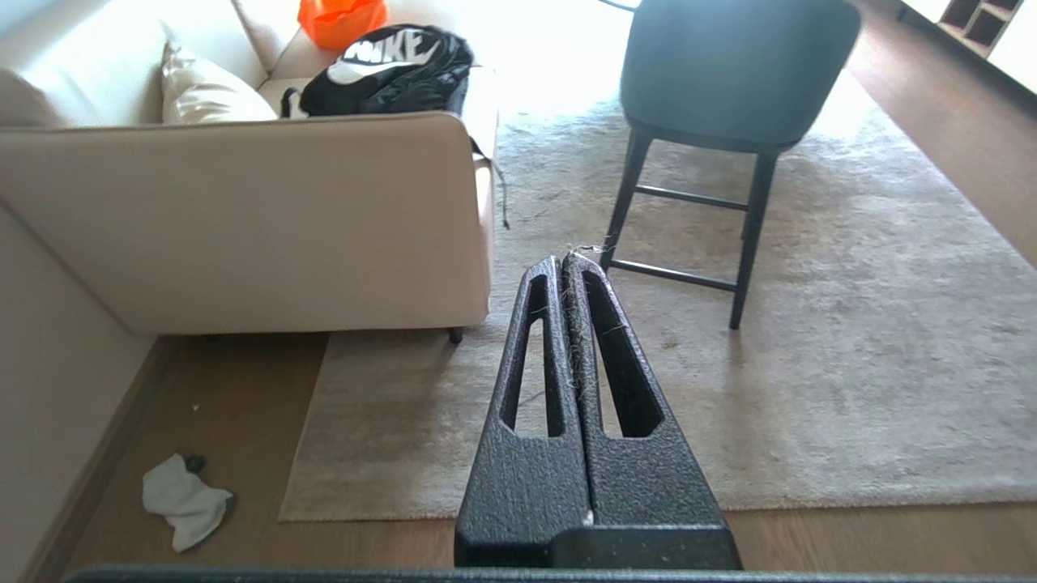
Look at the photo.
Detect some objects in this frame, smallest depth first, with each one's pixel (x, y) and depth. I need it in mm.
dark gray chair: [753, 76], 896 mm
beige sofa: [381, 221], 967 mm
beige pillow: [196, 90], 1044 mm
black Nike bag: [399, 68], 1252 mm
gray rug: [884, 352], 1286 mm

